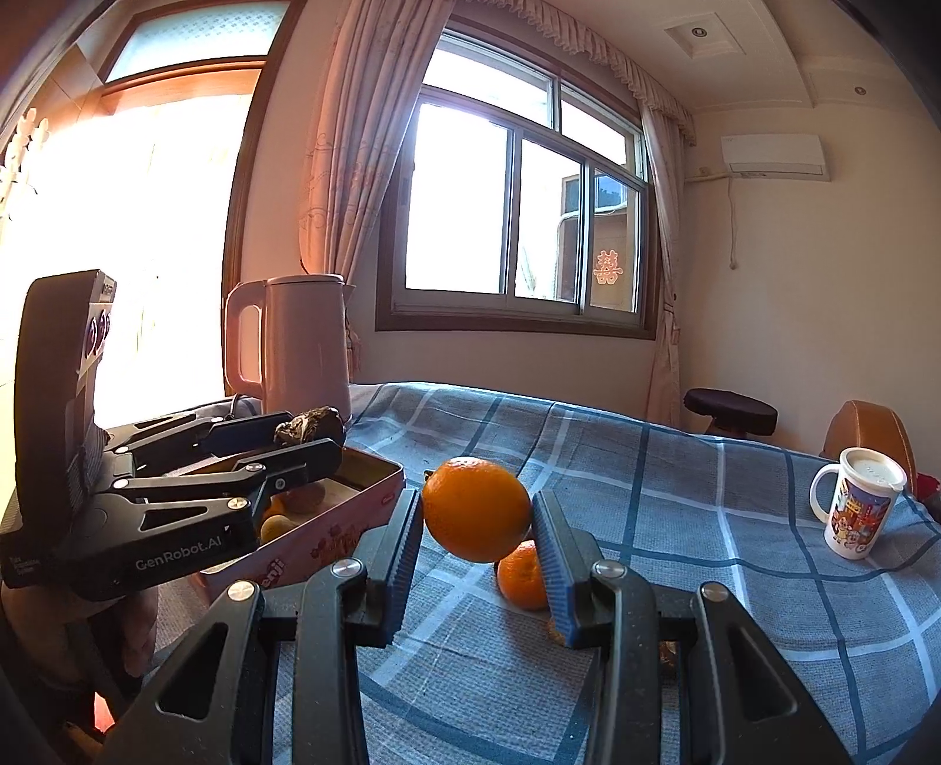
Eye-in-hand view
Question: What's nearer the camera in this picture, the pink kettle at (302, 333) or the big orange at (478, 511)?
a. the pink kettle b. the big orange
Answer: b

